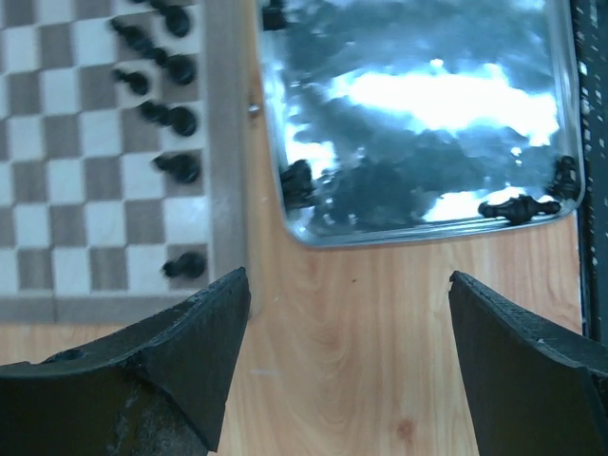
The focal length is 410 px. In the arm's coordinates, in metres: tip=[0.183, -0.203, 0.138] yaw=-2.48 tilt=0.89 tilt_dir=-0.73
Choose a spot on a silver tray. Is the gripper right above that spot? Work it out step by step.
Silver tray: pixel (422, 87)
Going straight down, the gripper lands at: (389, 255)
Gap right in the image ~ 0.020 m
Gap up in the image ~ 0.107 m
Image right, in the arm's axes = (cos(yaw), sin(yaw)) = (cos(-2.48), sin(-2.48)) = (-0.789, -0.614)
Image up, in the arm's axes = (-sin(yaw), cos(yaw)) = (0.614, -0.789)
Move = gap right * image right + gap up * image up = 0.020 * (-0.789, -0.614) + 0.107 * (0.614, -0.789) = (0.050, -0.097) m
Target = tip + move = (0.183, -0.203) + (0.050, -0.097) = (0.233, -0.300) m
Distance to move = sqrt(0.050**2 + (-0.097)**2) = 0.109 m
Lined up (within 0.02 m)? 0.109 >= 0.02, so no
